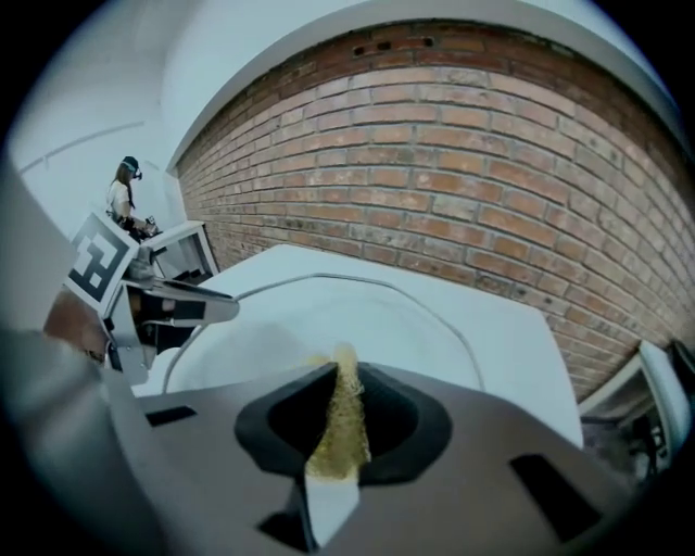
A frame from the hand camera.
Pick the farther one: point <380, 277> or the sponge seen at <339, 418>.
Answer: point <380, 277>
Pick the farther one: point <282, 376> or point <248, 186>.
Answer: point <248, 186>
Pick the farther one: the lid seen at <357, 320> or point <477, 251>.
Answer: point <477, 251>
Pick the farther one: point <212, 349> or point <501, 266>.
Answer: point <501, 266>
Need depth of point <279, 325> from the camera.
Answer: roughly 0.251 meters
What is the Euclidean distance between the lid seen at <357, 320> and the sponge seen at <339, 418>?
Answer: roughly 0.180 meters
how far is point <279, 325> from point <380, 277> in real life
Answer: roughly 0.236 meters
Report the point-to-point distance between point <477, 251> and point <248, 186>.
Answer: roughly 0.974 meters
